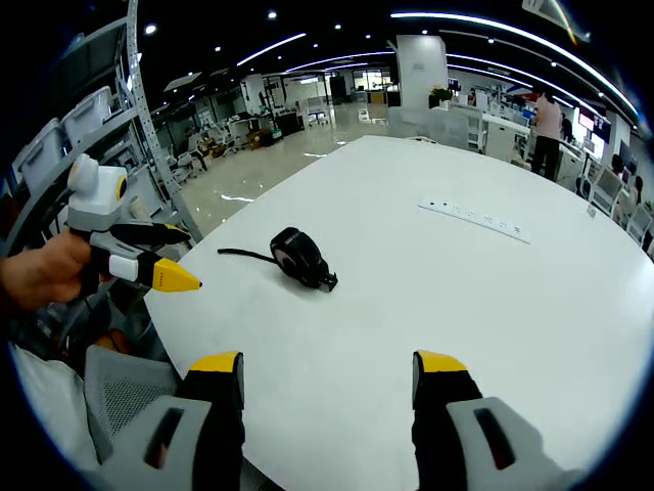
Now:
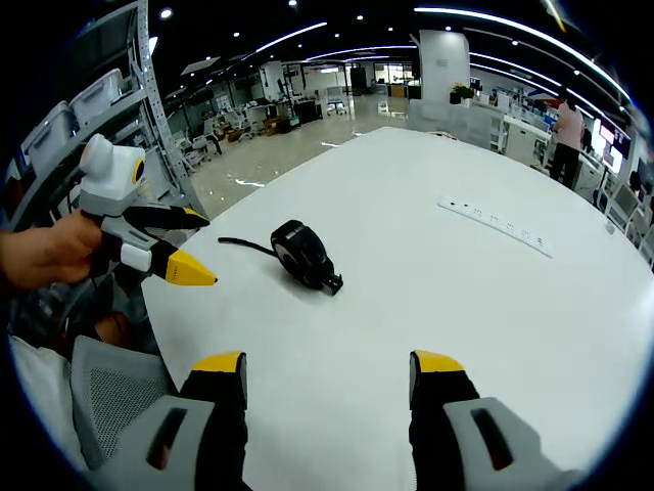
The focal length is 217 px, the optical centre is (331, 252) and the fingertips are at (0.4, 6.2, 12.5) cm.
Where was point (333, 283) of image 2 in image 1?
[329, 281]
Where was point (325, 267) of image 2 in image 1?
[321, 267]
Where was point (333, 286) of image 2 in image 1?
[329, 284]
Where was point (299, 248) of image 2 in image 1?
[298, 250]
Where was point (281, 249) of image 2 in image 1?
[281, 253]
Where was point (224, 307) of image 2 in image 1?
[228, 314]
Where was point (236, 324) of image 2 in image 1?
[240, 329]
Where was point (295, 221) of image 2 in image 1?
[292, 228]
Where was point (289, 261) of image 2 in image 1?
[289, 264]
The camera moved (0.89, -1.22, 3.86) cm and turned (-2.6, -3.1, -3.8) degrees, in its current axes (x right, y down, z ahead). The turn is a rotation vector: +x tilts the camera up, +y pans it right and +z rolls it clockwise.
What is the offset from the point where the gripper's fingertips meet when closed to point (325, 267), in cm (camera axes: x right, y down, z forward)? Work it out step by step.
Same point in image 1: (321, 267)
Lens distortion: small
With the camera's turn undone = (321, 267) rotated by (2.6, 3.1, 3.8) degrees = (332, 257)
Shift in y = 257 - 267 = -10 px
Pixels from centre = 257 - 252 = 5 px
Depth = (focal length · move down - pixels from centre · move ahead) / shift = (217 · (-1.22) - 5 · 3.86) / (-10) = (-264.74 - 19.3) / (-10) = -284.04 / (-10) = 28.4 cm
Right of the camera = (x - centre x) · depth / focal length = (325 - 331) · 28.4 / 217 = -0.8 cm
Down from the camera = (y - centre y) · depth / focal length = (267 - 252) · 28.4 / 217 = 2.0 cm
From the fingertips = (right, down, depth) - fingertips = (-0.8, 2.0, 28.4) - (0.4, 6.2, 12.5) = (-1.2, -4.2, 15.9) cm
Between the fingers? no
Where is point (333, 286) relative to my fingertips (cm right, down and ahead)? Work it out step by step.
Same point in image 1: (329, 284)
Lens distortion: small
With the camera's turn undone = (329, 284) rotated by (2.6, 3.1, 3.8) degrees = (339, 274)
Shift in y = 274 - 286 = -12 px
Pixels from centre = 274 - 252 = 22 px
Depth = (focal length · move down - pixels from centre · move ahead) / shift = (217 · (-1.22) - 22 · 3.86) / (-12) = (-264.74 - 84.92) / (-12) = -349.66 / (-12) = 29.1 cm
Right of the camera = (x - centre x) · depth / focal length = (333 - 331) · 29.1 / 217 = 0.3 cm
Down from the camera = (y - centre y) · depth / focal length = (286 - 252) · 29.1 / 217 = 4.6 cm
From the fingertips = (right, down, depth) - fingertips = (0.3, 4.6, 29.1) - (0.4, 6.2, 12.5) = (-0.1, -1.6, 16.6) cm
Between the fingers? no
